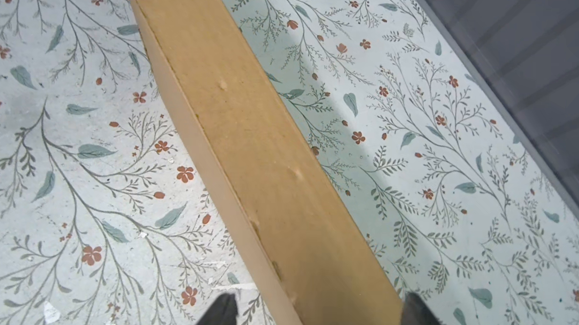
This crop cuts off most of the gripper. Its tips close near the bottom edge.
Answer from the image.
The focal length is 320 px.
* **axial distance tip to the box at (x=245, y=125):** 10.1 centimetres.
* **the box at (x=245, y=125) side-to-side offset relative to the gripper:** 4.0 centimetres left.
